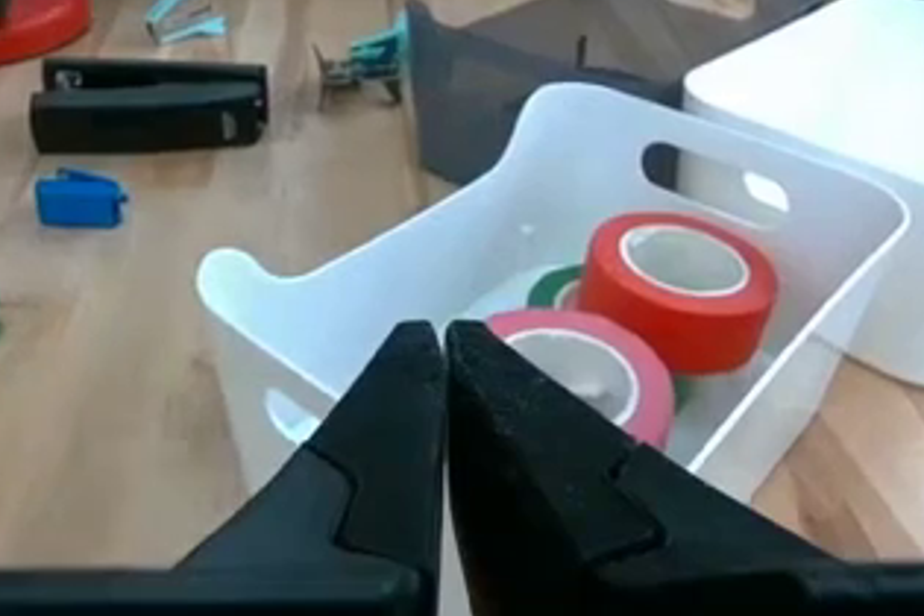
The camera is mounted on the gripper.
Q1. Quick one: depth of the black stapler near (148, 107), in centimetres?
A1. 47.5 cm

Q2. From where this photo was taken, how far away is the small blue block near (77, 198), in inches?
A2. 16.5 in

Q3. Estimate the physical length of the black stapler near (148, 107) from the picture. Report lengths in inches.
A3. 4.6 in

